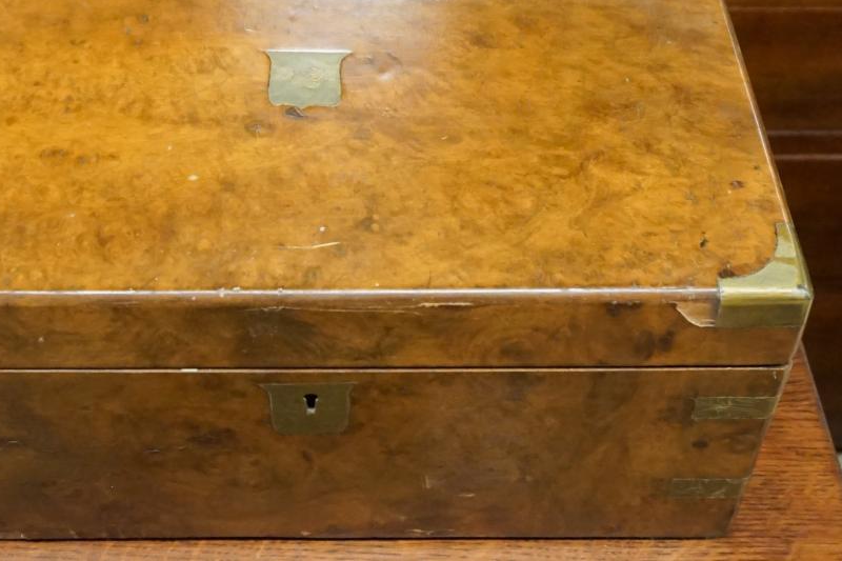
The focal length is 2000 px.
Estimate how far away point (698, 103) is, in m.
0.881
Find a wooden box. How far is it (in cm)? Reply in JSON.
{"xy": [316, 237], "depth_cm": 82.2}
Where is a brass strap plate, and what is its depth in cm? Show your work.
Position in the image: (734, 407)
Endpoints: (693, 408), (775, 406)
Size in pixels = sqrt((775 - 693)**2 + (408 - 406)**2) = 82 px
Real size ~ 3.5 cm
Depth = focal length * real size / size in pixels = 2000 * 3.5 / 82 = 85.4 cm
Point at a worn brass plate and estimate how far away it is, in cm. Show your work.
Position in the image: (308, 407)
Endpoints: (269, 405), (347, 408)
Size in pixels = sqrt((347 - 269)**2 + (408 - 405)**2) = 78 px
Real size ~ 3.3 cm
Depth = focal length * real size / size in pixels = 2000 * 3.3 / 78 = 84.6 cm
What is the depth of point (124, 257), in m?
0.815
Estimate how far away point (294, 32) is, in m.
0.924
